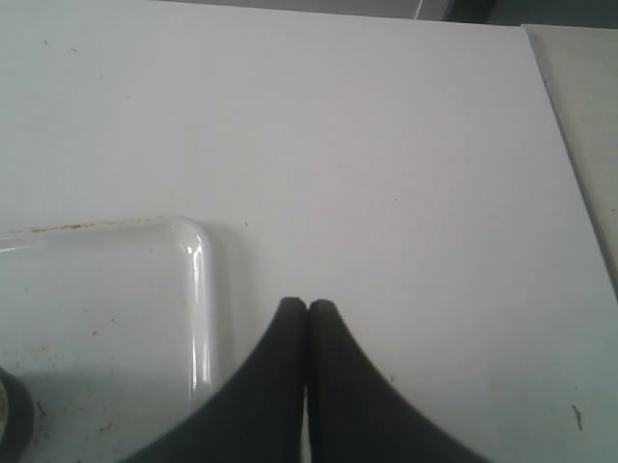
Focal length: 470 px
What's the distance from my viewpoint to pixel column 36, row 301? In mm, please. Reply in plain English.
Answer: The photo places pixel column 36, row 301 at a depth of 298 mm.
Which has the lower depth value, pixel column 391, row 177 or pixel column 375, row 21? Reply in plain English.
Answer: Of pixel column 391, row 177 and pixel column 375, row 21, the lower depth value goes to pixel column 391, row 177.
In terms of distance to the camera, which is greater: pixel column 414, row 245 or pixel column 478, row 395? Reply in plain English.
Answer: For pixel column 414, row 245 versus pixel column 478, row 395, the deeper object is pixel column 414, row 245.
Depth estimate for pixel column 61, row 421, please. In mm, please. Reply in plain English.
Answer: Looking through the camera, pixel column 61, row 421 is about 266 mm away.
How far is pixel column 61, row 421 to pixel column 414, row 245? In mm, please. Reply in plain English.
Answer: Straight-line distance, pixel column 61, row 421 to pixel column 414, row 245: 242 mm.
What's the z-distance of pixel column 585, row 344 from the camera? In mm, please. Reply in plain English.
Answer: In camera coordinates, pixel column 585, row 344 has a depth of 310 mm.
